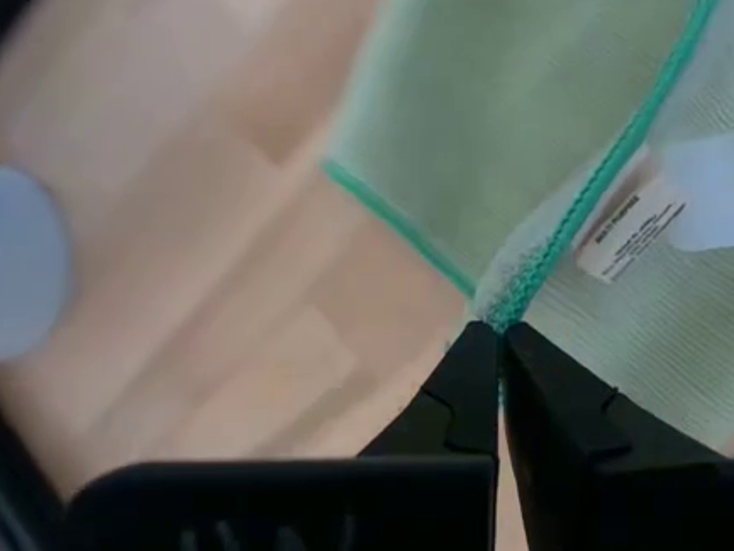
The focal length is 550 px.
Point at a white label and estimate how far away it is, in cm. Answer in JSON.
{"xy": [650, 209], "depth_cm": 18.1}
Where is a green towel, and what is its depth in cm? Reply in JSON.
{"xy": [536, 41], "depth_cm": 19.2}
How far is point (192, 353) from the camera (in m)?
0.222
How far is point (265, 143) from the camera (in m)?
0.216
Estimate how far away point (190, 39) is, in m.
0.222
